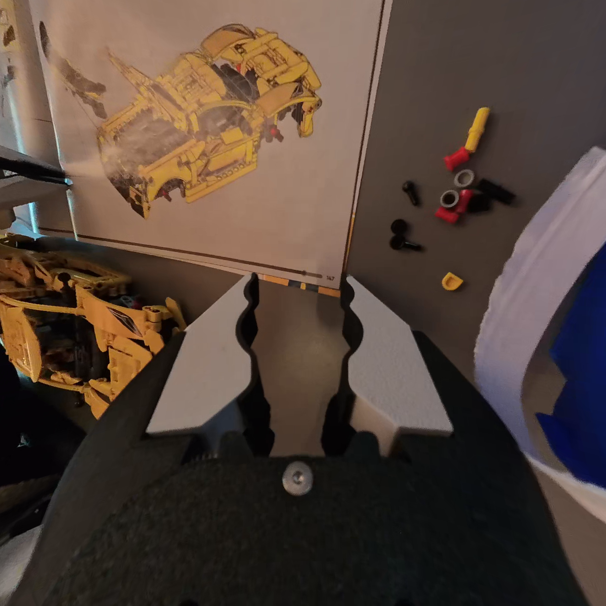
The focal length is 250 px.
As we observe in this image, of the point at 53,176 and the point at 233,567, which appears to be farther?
the point at 53,176

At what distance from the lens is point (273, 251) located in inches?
6.72

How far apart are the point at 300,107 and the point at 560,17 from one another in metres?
0.11

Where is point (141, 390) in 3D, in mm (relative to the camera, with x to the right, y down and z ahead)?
(-45, 25, 72)

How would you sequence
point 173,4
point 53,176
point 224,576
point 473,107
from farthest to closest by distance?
point 53,176
point 173,4
point 473,107
point 224,576

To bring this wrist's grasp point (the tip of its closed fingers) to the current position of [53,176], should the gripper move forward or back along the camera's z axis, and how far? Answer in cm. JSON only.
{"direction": "forward", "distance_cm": 6.3}

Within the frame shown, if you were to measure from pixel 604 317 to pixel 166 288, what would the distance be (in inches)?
10.29

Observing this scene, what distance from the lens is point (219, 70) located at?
0.502ft

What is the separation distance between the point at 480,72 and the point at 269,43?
109 millimetres

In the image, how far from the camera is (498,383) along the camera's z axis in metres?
0.09

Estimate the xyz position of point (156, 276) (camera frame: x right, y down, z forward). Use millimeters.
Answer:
(-130, -24, 225)

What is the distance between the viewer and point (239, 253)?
0.596ft

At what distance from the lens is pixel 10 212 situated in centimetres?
21.5

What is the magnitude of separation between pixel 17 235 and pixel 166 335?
22.0 cm

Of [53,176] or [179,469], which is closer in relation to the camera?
[179,469]

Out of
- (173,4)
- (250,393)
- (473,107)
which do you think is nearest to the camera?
(250,393)

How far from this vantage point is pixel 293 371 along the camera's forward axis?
0.615ft

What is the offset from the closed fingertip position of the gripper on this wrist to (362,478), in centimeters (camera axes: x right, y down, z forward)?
(1.2, 4.9, -10.3)

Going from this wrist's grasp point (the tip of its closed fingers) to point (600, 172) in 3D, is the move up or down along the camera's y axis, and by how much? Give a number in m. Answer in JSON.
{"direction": "up", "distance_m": 0.032}

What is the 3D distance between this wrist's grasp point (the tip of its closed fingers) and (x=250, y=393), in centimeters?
9.2

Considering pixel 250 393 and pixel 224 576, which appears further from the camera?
pixel 250 393

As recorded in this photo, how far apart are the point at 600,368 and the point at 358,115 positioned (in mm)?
144

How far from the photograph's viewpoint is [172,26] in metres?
0.15

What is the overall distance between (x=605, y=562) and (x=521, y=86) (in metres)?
0.23

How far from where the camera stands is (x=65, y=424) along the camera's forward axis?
1.225 feet

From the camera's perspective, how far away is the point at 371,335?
91 millimetres

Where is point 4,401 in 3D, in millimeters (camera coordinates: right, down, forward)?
(-455, 150, 388)
